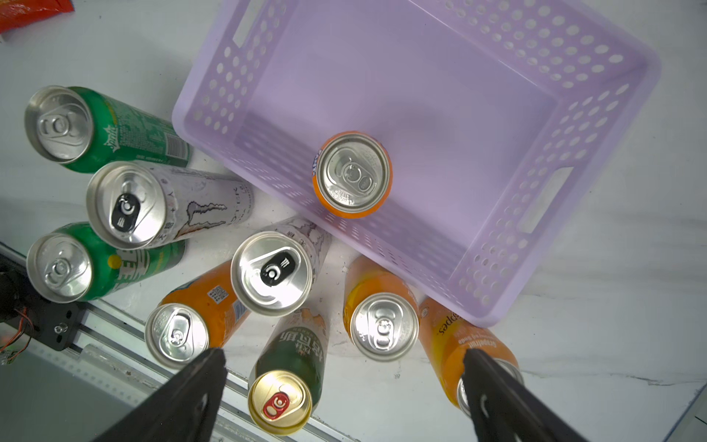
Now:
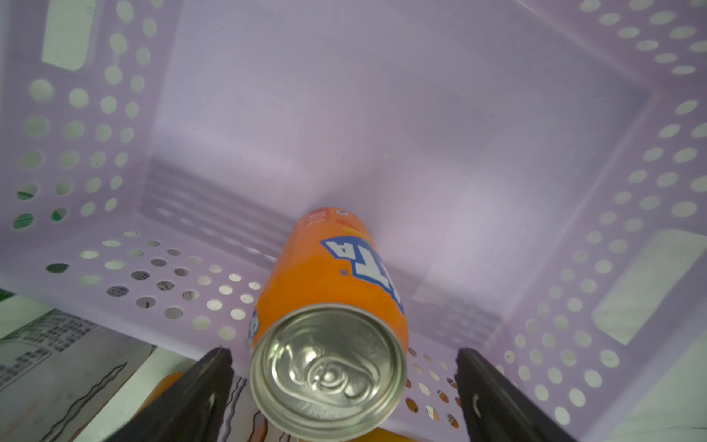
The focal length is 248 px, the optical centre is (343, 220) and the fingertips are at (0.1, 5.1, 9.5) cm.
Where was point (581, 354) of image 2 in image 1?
[509, 248]
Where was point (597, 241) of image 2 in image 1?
[524, 185]
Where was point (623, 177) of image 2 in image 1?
[540, 149]
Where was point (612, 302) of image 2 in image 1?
[527, 215]
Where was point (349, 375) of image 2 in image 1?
[362, 174]
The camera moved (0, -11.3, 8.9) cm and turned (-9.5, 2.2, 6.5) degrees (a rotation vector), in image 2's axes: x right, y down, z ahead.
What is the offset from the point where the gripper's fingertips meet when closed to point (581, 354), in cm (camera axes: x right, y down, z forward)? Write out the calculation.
In image 1: (509, 248)
Lens distortion: small
Without the rotation = (509, 248) rotated by (9.5, -2.2, -6.5) degrees = (495, 189)
Disparity in y = 189 - 354 = -165 px
Pixels from centre = 189 - 220 = -31 px
Depth = (focal length * move down - pixels from centre * move ahead) / disparity = (248 * (-11.3) - (-31) * 8.9) / (-165) = (-2802.4 - (-275.9)) / (-165) = -2526.5 / (-165) = 15.3 cm
Right of the camera ~ 14.8 cm
Down from the camera ~ 7.7 cm
Offset = (right, down, depth) - fingertips = (14.8, 7.7, 15.3) - (0.1, 5.1, 9.5) = (14.7, 2.6, 5.8) cm
Between the fingers? no
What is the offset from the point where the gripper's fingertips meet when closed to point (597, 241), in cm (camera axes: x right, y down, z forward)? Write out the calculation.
In image 1: (524, 185)
Lens distortion: small
Without the rotation = (524, 185) rotated by (9.5, -2.2, -6.5) degrees = (510, 123)
Disparity in y = 123 - 241 = -118 px
Pixels from centre = 123 - 220 = -97 px
Depth = (focal length * move down - pixels from centre * move ahead) / disparity = (248 * (-11.3) - (-97) * 8.9) / (-118) = (-2802.4 - (-863.3)) / (-118) = -1939.1 / (-118) = 16.4 cm
Right of the camera ~ 16.9 cm
Down from the camera ~ 1.2 cm
Offset = (right, down, depth) - fingertips = (16.9, 1.2, 16.4) - (0.1, 5.1, 9.5) = (16.8, -3.9, 6.9) cm
Between the fingers? no
